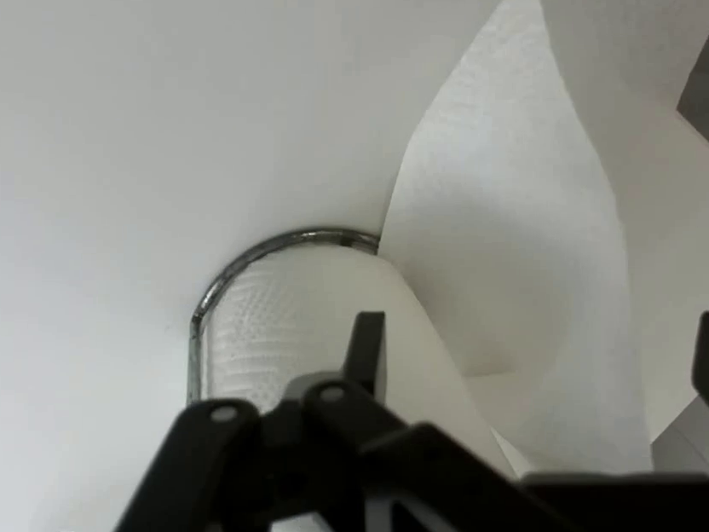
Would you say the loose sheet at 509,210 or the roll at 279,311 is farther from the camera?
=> The loose sheet
